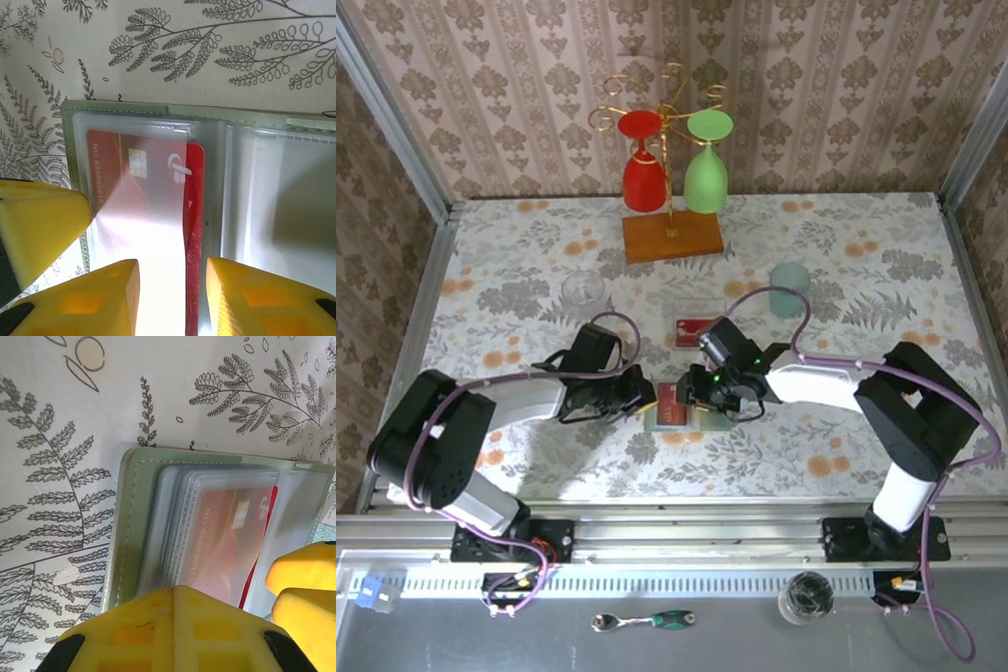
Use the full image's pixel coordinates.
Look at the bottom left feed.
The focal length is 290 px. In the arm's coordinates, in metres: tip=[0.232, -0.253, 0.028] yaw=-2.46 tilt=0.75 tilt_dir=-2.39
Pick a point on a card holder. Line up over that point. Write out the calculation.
Card holder: pixel (130, 510)
Where the gripper would land: (146, 580)
Gap right in the picture ≈ -0.009 m
Gap up in the picture ≈ 0.033 m
Picture right, in the arm's axes = (cos(yaw), sin(yaw)) = (cos(-2.46), sin(-2.46)) = (-0.777, -0.630)
Picture up, in the arm's axes = (-sin(yaw), cos(yaw)) = (0.630, -0.777)
Move = gap right * picture right + gap up * picture up = -0.009 * (-0.777, -0.630) + 0.033 * (0.630, -0.777) = (0.028, -0.020) m
Goal = tip + move = (0.232, -0.253) + (0.028, -0.020) = (0.260, -0.273) m
Distance to move = sqrt(0.028^2 + (-0.020)^2) = 0.034 m
Already lined up (within 0.02 m)? 0.034 >= 0.02, so no
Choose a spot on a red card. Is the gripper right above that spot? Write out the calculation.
Red card: pixel (232, 533)
Where the gripper would land: (146, 580)
Gap right in the picture ≈ 0.031 m
Gap up in the picture ≈ 0.012 m
Picture right, in the arm's axes = (cos(yaw), sin(yaw)) = (cos(-2.46), sin(-2.46)) = (-0.777, -0.630)
Picture up, in the arm's axes = (-sin(yaw), cos(yaw)) = (0.630, -0.777)
Move = gap right * picture right + gap up * picture up = 0.031 * (-0.777, -0.630) + 0.012 * (0.630, -0.777) = (-0.017, -0.029) m
Goal = tip + move = (0.232, -0.253) + (-0.017, -0.029) = (0.215, -0.282) m
Distance to move = sqrt((-0.017)^2 + (-0.029)^2) = 0.034 m
Lined up (within 0.02 m)? 0.034 >= 0.02, so no
